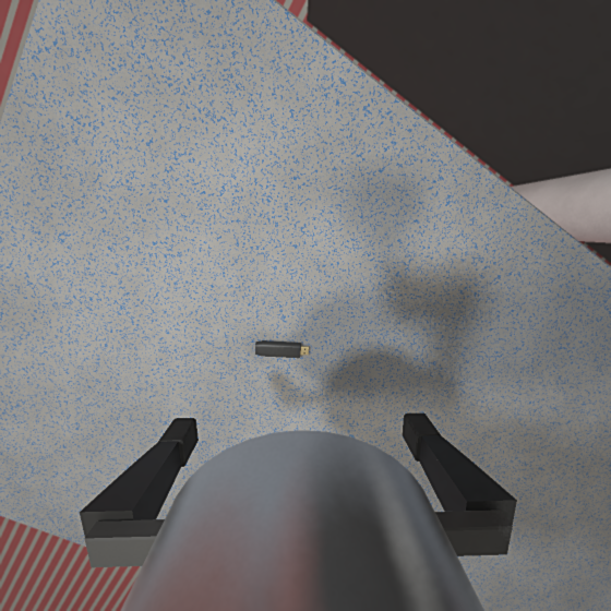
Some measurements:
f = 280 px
what depth is the spot at x=180, y=158 at
(in centimetres) Format: JSON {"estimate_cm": 20.7}
How much distance separates the camera from the plug located at x=280, y=349, in centimetres? Format: JSON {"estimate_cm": 24.1}
the spot at x=83, y=73 or the spot at x=522, y=574 nearer to camera
Format: JSON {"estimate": "spot at x=83, y=73"}
For this photo, is the spot at x=326, y=107 or the spot at x=592, y=564 closer to the camera? Format: JSON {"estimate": "spot at x=326, y=107"}
In this image, is the spot at x=151, y=373 over 50 cm away from the camera? Format: JSON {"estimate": false}
Along the viewing direction, how far away is the spot at x=551, y=263, in centimetres? Format: JSON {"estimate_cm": 23.8}
